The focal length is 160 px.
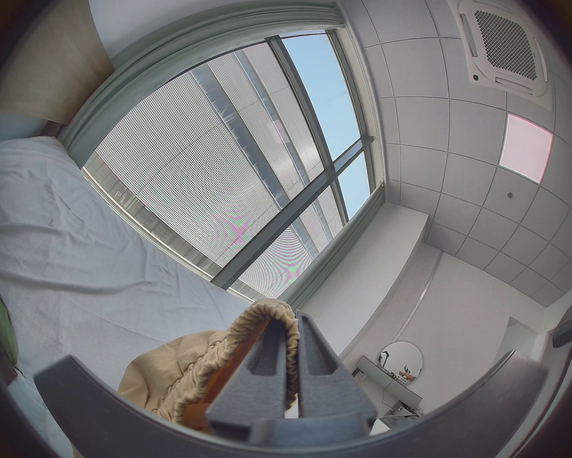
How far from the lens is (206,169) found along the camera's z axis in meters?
1.026

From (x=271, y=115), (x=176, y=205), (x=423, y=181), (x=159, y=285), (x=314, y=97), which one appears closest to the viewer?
(x=159, y=285)

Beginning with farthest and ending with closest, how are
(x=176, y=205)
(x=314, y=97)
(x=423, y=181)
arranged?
(x=423, y=181), (x=314, y=97), (x=176, y=205)

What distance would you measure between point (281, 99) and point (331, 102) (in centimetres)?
70.2

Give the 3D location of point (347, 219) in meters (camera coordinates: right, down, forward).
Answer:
(0.882, -0.133, 2.226)

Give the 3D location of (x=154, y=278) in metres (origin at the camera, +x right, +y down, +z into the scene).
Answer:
(-0.622, 0.233, 0.608)

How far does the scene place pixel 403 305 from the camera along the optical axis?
200.8cm

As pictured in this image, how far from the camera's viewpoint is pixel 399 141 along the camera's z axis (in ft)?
5.289

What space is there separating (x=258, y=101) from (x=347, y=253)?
2.134 m

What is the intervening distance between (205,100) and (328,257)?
1.989 metres

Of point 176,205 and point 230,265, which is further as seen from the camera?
point 230,265

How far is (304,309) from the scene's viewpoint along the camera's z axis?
1.925 m

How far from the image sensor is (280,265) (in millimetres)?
1715

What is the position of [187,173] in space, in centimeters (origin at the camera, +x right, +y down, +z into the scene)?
(-66.8, -37.4, 95.4)

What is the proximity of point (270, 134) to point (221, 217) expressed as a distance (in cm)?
79.6

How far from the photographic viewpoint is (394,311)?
202.6 cm

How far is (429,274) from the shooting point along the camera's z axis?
206.0cm

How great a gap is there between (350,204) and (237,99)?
6.238 feet

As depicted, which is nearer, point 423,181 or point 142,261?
point 142,261

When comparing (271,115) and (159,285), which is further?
(271,115)

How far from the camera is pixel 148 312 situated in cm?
42.9

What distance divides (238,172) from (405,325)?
2915 millimetres

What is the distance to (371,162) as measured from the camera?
215.6cm
